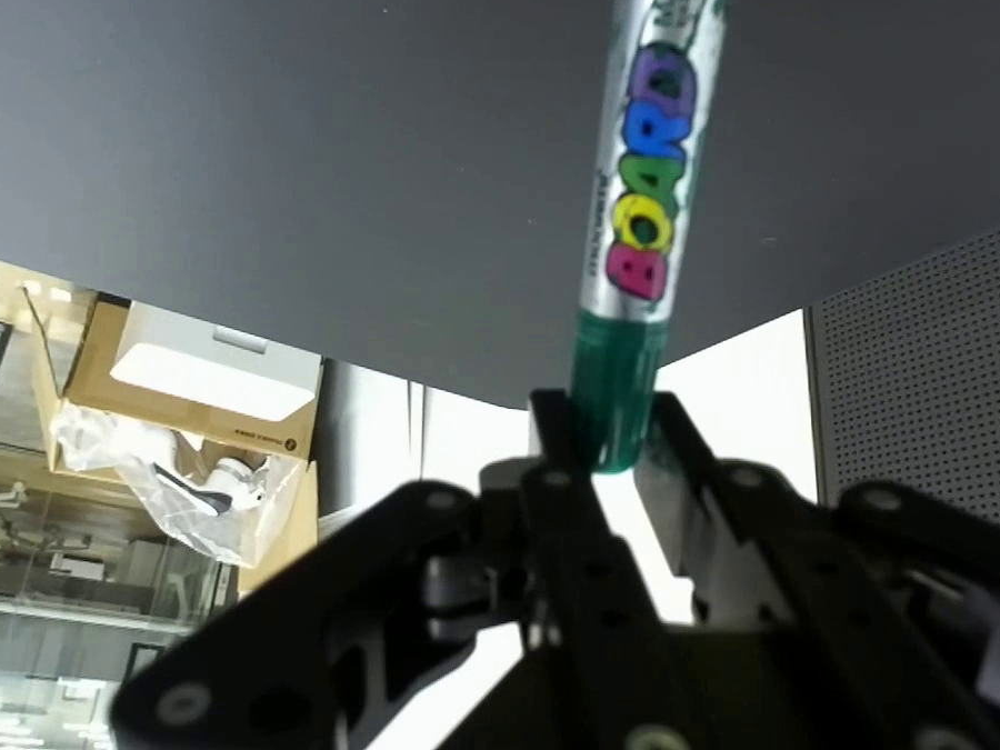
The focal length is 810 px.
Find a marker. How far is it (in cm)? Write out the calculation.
Pixel: (631, 259)
Edges: (593, 200), (688, 214)
Apparent size = sqrt((688 - 593)^2 + (214 - 200)^2) = 96 px
Physical size: about 1.5 cm
Depth = focal length * physical size / apparent size = 810 * 1.5 / 96 = 12.7 cm
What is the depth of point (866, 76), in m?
0.355
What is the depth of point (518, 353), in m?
0.659
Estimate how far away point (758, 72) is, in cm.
35.8
